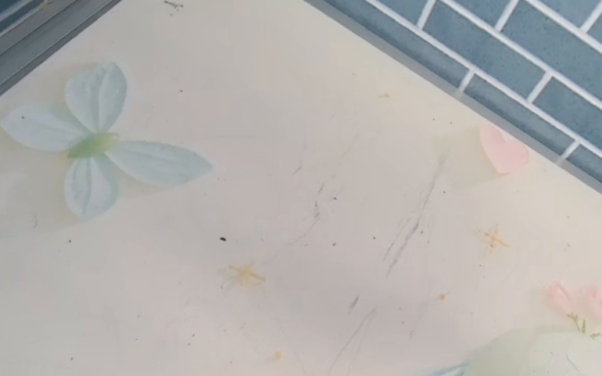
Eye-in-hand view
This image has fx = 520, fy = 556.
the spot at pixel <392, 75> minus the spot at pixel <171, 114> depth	72 millimetres.
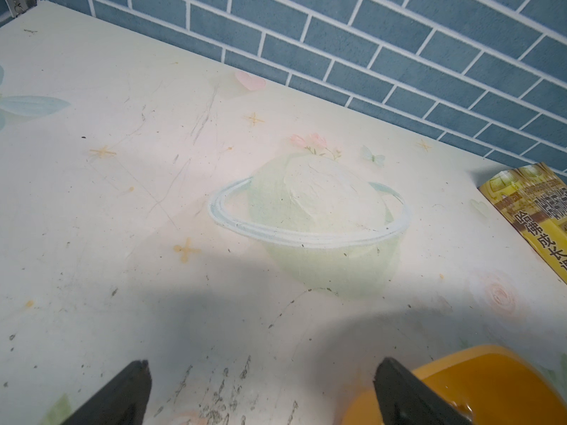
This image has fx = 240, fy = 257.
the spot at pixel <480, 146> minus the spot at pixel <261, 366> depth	382 millimetres.
